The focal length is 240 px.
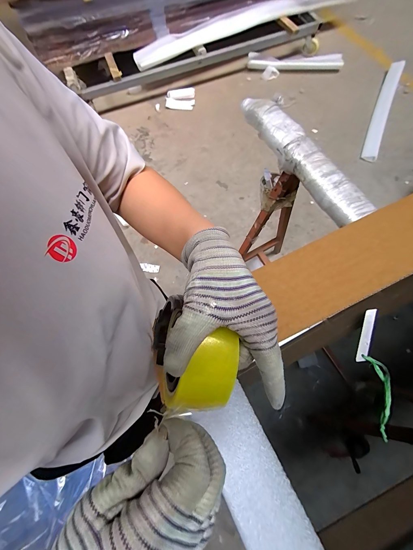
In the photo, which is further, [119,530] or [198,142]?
[198,142]

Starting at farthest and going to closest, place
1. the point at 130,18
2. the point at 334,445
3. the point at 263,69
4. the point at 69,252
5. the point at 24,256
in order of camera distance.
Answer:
the point at 263,69 → the point at 130,18 → the point at 334,445 → the point at 69,252 → the point at 24,256

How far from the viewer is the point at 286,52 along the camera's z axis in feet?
6.747

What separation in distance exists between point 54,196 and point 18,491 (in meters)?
1.557

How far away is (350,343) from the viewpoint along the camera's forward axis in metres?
1.224

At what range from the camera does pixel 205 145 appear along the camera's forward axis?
5.784ft

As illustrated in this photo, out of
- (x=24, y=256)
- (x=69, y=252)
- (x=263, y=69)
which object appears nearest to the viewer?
(x=24, y=256)

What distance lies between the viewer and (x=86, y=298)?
0.710 feet

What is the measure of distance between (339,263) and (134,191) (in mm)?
339

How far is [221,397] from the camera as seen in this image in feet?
0.666

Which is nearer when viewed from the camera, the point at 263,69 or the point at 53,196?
the point at 53,196

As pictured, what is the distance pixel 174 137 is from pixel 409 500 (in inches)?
81.76

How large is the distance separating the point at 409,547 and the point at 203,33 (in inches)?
104.72

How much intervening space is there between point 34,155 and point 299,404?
1.381 m

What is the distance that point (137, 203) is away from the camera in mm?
300

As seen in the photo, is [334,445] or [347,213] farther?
[334,445]

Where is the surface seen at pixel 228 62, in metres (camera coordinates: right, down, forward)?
(0.182, -1.786, 2.015)

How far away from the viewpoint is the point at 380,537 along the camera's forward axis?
372mm

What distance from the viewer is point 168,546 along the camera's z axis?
125 millimetres

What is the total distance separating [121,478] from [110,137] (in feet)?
0.997

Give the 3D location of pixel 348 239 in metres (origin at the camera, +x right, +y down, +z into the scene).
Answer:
(0.264, -0.067, 0.447)

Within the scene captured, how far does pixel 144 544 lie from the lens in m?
0.120

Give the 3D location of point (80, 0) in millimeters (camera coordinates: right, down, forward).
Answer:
(-718, -1569, 1368)
